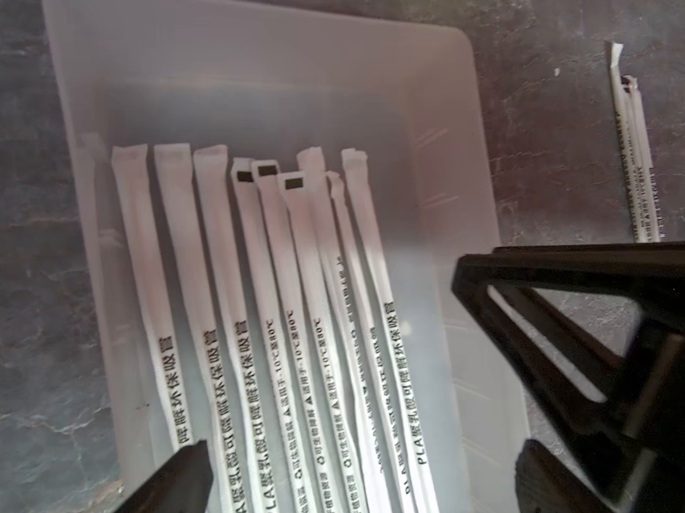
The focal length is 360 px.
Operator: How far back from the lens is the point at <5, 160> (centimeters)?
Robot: 15.5
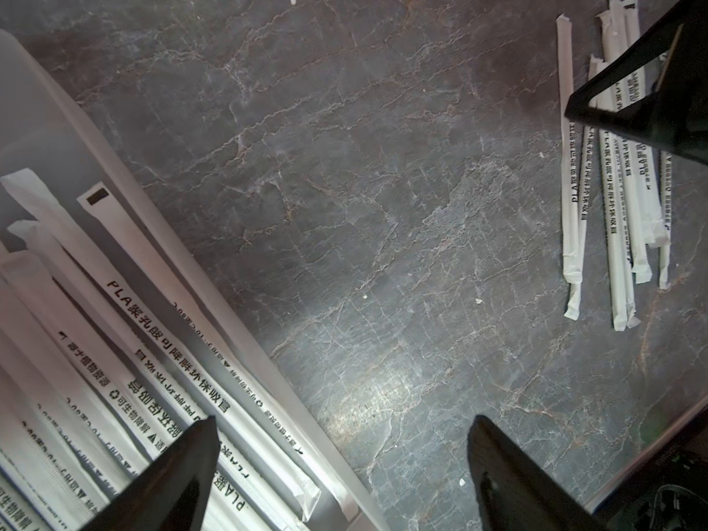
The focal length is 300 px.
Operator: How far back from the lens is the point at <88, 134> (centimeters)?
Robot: 16.1
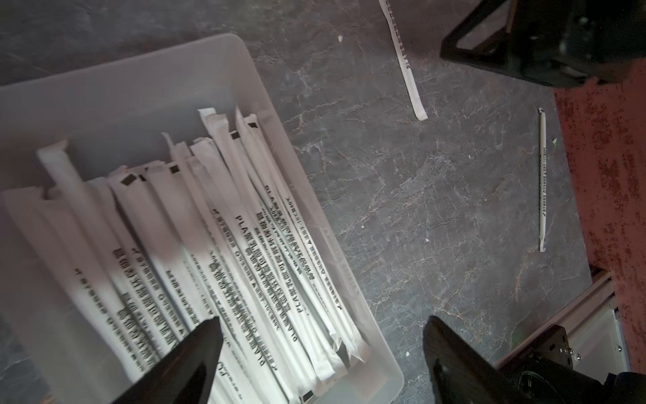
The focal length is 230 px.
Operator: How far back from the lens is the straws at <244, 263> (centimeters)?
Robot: 19.7
